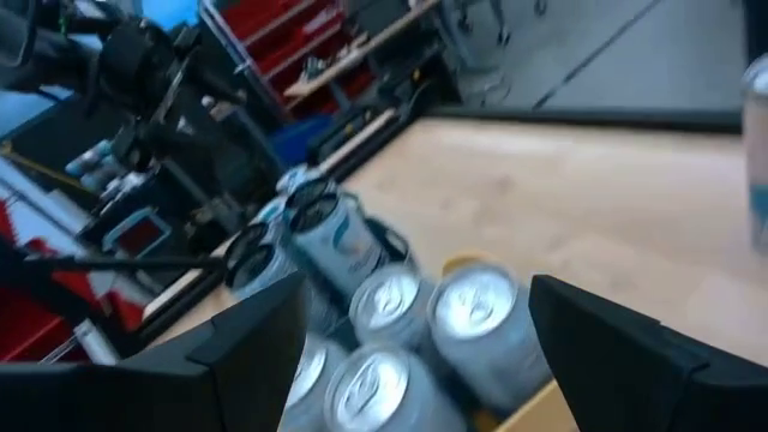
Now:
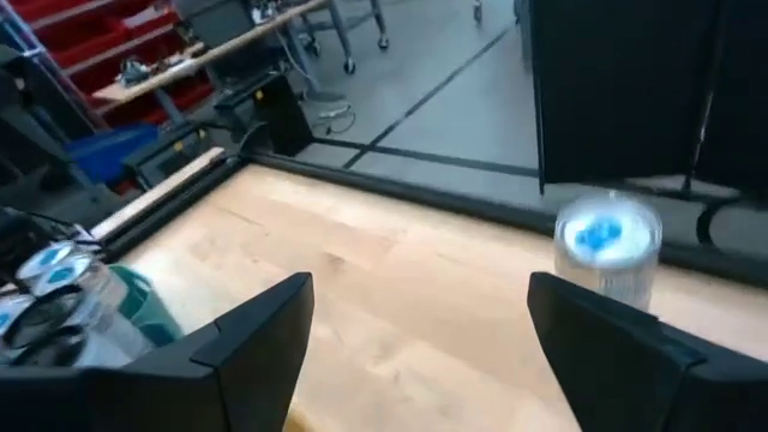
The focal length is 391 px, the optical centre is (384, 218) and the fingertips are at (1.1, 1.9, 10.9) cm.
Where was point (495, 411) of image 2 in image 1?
[672, 284]
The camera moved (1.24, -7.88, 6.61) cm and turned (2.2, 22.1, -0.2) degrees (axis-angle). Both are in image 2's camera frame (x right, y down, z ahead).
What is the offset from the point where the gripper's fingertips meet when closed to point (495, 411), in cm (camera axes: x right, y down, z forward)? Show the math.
Same point in image 1: (672, 284)
Lens distortion: small
With the camera's turn undone = (672, 284) rotated by (-2.2, -22.1, 0.2) degrees = (484, 288)
Shift in y = 288 - 411 = -123 px
Pixels from centre = 288 - 218 = 70 px
Depth = (focal length × move down - pixels from centre × move ahead) / shift = (391 × (-7.88) - 70 × 6.61) / (-123) = (-3081.08 - 462.7) / (-123) = -3543.78 / (-123) = 28.8 cm
Right of the camera ≈ 8.2 cm
Down from the camera ≈ 14.4 cm
Offset = (right, down, depth) - fingertips = (8.2, 14.4, 28.8) - (1.1, 1.9, 10.9) = (7.1, 12.5, 17.9) cm
Between the fingers? no
